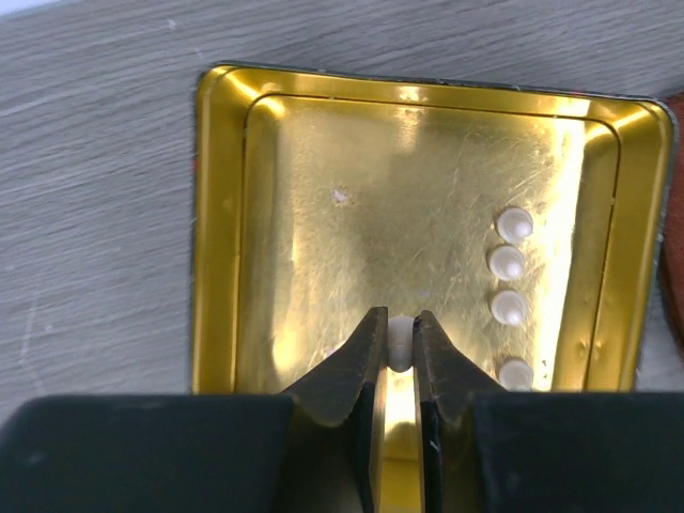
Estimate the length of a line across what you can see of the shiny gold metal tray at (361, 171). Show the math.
Actual size ≈ 17.0 cm
Edge pixels: (195, 227), (655, 236)
Size in the image = √((655 − 195)² + (236 − 227)²) = 460 px
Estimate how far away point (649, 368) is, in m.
0.222
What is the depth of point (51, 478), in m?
0.030
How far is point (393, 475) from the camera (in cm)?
22.2
